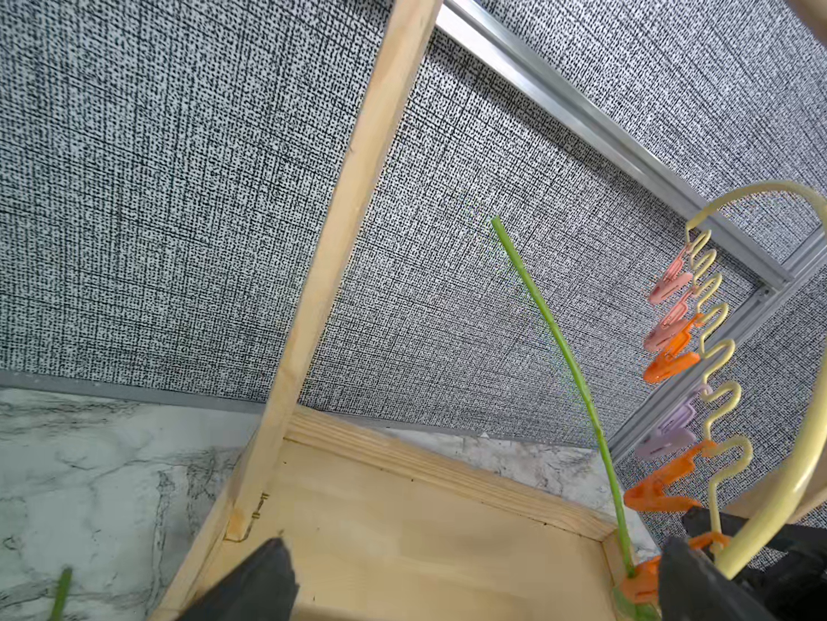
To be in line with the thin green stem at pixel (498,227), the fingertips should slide four centimetres to the right.
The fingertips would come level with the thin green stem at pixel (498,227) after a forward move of forty-three centimetres.
